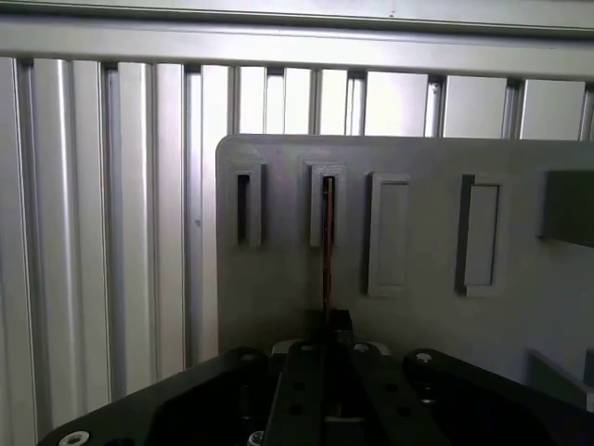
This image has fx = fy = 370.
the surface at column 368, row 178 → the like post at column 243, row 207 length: 0.059 m.
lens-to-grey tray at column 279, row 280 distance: 0.178 m.
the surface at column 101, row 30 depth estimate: 0.171 m.
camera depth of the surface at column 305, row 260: 0.176 m.
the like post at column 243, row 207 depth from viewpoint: 0.166 m.
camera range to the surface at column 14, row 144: 0.176 m.
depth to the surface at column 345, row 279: 0.178 m.
